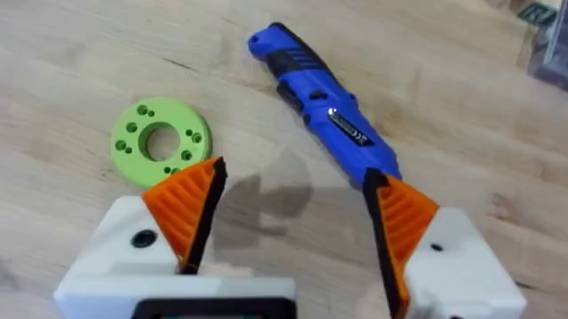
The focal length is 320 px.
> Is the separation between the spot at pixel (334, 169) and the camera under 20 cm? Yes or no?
no
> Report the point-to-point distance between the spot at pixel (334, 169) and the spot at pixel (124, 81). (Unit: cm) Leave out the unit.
22.9
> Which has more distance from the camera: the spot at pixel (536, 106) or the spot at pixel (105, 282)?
spot at pixel (536, 106)
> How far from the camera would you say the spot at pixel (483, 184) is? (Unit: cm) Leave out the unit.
34.0
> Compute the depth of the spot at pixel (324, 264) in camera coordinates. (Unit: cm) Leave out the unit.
31.5
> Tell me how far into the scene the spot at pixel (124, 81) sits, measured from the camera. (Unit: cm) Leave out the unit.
32.7
